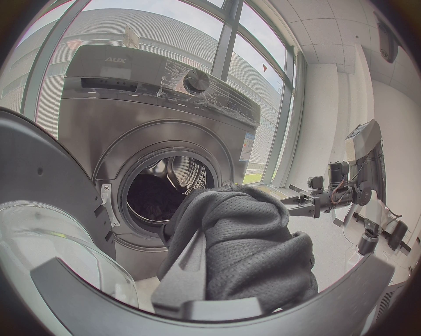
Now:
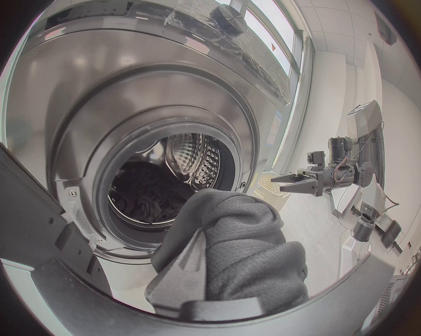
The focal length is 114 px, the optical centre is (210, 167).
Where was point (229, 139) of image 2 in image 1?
[205, 158]
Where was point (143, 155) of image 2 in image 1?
[150, 169]
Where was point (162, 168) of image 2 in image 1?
[164, 180]
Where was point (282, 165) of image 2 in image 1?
[281, 178]
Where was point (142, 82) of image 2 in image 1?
[149, 130]
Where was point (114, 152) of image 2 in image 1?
[135, 166]
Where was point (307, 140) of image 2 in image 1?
[304, 152]
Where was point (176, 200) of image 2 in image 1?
[174, 206]
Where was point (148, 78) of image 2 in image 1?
[152, 128]
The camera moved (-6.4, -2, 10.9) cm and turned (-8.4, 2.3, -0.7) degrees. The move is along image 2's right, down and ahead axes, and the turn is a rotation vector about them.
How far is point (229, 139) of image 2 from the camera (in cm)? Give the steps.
Same point in image 1: (205, 158)
Lens distortion: small
With the camera's turn undone = (205, 158) rotated by (8.4, -2.3, 0.7) degrees = (200, 141)
Shift in x = 200 − 229 = -29 px
Pixels from centre = 200 − 210 = -10 px
Depth = (focal length × move right − pixels from centre × move ahead) ÷ shift = (114 × (-6.4) − (-10) × 10.9) ÷ (-29) = (-729.6 − (-109)) ÷ (-29) = -620.6 ÷ (-29) = 21.4 cm
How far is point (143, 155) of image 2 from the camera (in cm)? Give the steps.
Same point in image 1: (150, 169)
Lens distortion: too large to triangulate
Estimated depth ≈ 39.3 cm
